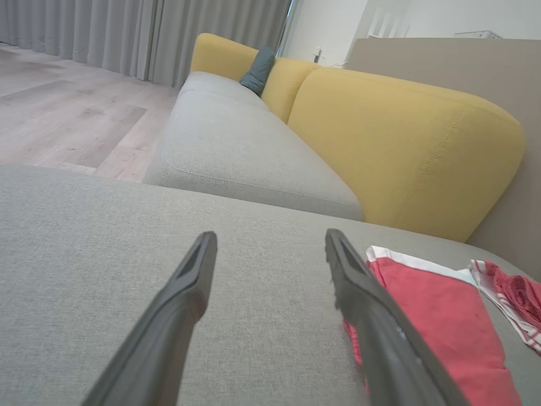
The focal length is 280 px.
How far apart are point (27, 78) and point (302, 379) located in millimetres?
2761

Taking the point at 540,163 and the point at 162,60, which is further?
the point at 162,60

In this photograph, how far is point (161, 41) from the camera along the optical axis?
3.18 metres

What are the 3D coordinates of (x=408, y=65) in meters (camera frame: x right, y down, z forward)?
(0.622, -0.620, 1.248)

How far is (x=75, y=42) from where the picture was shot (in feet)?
9.77

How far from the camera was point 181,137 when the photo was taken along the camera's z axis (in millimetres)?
729

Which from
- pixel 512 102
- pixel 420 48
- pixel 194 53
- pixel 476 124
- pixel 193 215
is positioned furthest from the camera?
pixel 194 53

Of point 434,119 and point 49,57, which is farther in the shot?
point 49,57

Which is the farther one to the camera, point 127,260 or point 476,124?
point 476,124

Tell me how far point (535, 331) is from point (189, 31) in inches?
149.64

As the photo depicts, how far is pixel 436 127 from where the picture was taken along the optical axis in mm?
656

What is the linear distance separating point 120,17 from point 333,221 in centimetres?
364.2

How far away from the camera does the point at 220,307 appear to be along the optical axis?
24.4cm

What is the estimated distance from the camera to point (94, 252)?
10.16 inches

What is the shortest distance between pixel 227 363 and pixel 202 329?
1.33 inches

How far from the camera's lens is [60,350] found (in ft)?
0.58

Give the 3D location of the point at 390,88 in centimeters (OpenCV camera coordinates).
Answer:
(37.5, -35.8, 86.8)

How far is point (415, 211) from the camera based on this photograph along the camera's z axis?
0.71 metres

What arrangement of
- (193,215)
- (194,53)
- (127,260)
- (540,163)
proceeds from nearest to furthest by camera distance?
(127,260), (193,215), (540,163), (194,53)

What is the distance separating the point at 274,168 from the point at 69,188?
1.483ft

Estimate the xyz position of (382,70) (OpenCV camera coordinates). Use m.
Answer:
(0.572, -0.676, 1.425)

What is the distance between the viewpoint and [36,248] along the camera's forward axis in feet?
0.80

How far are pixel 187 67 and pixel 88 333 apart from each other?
371.6 cm
